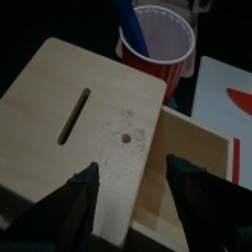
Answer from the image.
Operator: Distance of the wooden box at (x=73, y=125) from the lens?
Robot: 21 cm
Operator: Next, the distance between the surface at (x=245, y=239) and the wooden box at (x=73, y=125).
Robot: 17 cm
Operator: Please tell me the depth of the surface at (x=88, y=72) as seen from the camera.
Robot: 23 cm
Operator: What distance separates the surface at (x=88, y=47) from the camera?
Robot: 41 cm
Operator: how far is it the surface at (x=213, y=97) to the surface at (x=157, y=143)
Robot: 16 cm
